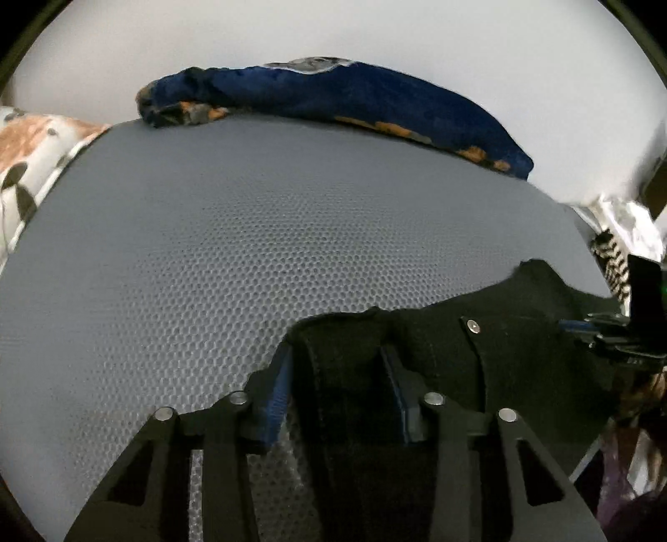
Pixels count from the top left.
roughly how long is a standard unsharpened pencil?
A standard unsharpened pencil is about 19 cm long.
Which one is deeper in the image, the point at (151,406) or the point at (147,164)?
point at (147,164)
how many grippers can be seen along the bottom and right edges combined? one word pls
Three
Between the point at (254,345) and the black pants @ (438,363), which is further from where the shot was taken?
point at (254,345)
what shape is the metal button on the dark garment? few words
Small and round
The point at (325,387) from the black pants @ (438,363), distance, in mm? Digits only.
64
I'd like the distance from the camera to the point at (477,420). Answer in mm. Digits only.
68
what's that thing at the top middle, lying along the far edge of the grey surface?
It's a rolled or bunched-up dark blue patterned cloth with some orange and grey on it.
